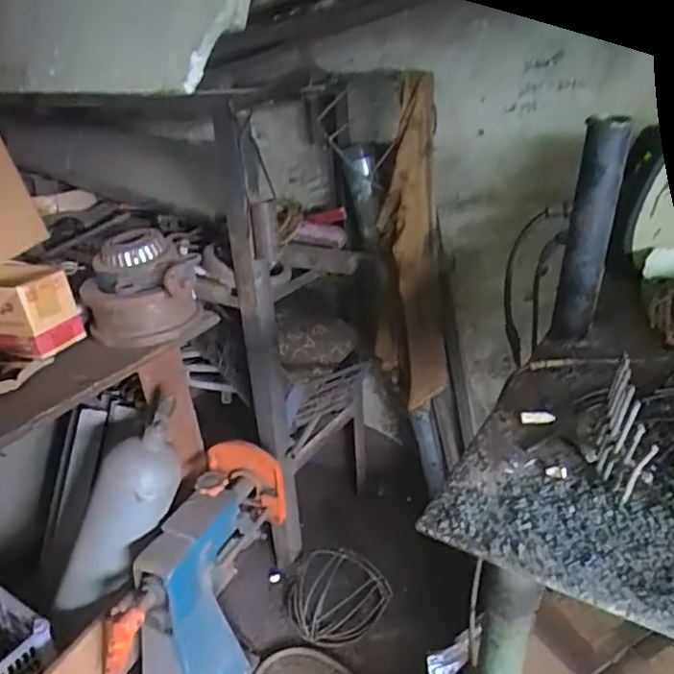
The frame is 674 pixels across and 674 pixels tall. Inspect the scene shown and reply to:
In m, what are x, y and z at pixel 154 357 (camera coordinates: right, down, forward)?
(-0.355, 0.040, 1.204)

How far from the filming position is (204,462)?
4.661 feet

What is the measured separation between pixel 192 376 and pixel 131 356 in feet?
1.722

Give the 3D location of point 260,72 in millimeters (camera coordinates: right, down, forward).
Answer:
(-152, -526, 1233)

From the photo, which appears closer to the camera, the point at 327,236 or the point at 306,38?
the point at 306,38

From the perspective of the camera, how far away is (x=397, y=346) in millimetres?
1443

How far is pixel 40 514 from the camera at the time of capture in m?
1.573

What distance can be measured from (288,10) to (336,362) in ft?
2.633

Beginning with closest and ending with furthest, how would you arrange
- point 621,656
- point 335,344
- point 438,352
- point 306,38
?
point 621,656 < point 306,38 < point 438,352 < point 335,344

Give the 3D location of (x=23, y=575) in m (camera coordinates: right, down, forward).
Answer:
(-0.801, 0.610, 1.585)

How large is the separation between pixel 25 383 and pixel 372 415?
977mm

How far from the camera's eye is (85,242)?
1.697 m

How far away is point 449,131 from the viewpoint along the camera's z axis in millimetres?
1320

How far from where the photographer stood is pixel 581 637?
110.2 cm

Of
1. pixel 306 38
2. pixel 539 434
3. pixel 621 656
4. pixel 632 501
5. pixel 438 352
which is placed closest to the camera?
pixel 632 501

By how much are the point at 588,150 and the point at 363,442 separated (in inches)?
49.91

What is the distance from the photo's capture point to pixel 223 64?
1.231 m

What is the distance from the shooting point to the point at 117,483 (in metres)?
1.201

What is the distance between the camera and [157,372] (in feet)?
4.113

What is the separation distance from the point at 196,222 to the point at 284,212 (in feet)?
0.746

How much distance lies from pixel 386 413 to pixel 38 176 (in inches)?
50.28

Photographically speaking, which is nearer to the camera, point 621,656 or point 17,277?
point 621,656

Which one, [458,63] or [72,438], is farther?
[72,438]
